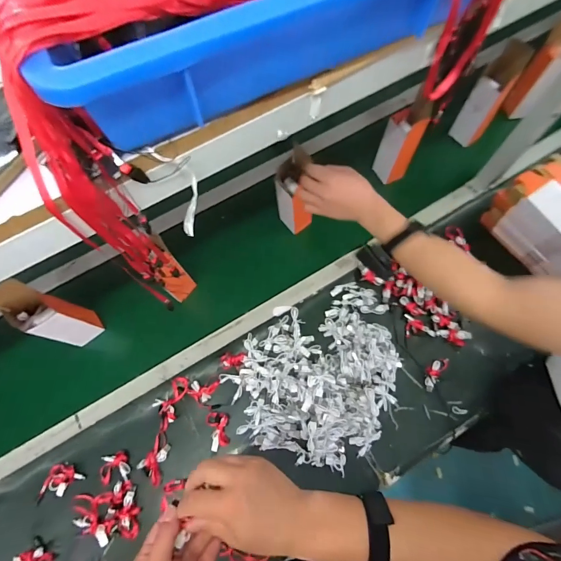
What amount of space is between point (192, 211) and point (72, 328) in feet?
1.87

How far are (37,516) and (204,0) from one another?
0.89 meters

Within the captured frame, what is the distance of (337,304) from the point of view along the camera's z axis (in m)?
0.79

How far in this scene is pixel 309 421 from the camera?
65.9 cm

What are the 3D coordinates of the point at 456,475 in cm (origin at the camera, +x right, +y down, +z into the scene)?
(74.6, 82.8, 142.3)

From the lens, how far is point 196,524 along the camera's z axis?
37.3cm

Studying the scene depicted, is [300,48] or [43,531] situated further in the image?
[43,531]

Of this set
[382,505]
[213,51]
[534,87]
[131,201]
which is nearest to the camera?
[213,51]

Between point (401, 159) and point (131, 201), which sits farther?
point (401, 159)

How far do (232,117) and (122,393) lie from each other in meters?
0.69

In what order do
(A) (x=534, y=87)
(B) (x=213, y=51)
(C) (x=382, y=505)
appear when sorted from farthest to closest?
(A) (x=534, y=87)
(C) (x=382, y=505)
(B) (x=213, y=51)

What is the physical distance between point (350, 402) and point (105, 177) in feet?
1.99

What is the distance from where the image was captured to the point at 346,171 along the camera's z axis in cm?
56.1

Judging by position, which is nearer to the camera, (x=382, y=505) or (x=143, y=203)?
(x=143, y=203)

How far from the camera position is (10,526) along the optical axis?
64.7cm

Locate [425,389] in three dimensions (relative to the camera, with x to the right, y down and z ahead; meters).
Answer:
(0.306, 0.230, 0.709)

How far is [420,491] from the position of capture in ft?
4.69

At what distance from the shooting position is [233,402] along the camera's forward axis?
28.08 inches

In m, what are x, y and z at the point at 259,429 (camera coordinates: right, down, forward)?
(-0.043, 0.299, 0.672)

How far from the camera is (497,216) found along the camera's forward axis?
767 millimetres

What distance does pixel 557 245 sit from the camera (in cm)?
66.2

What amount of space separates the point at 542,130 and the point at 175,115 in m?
0.78

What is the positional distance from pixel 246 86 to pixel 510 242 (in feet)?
2.54
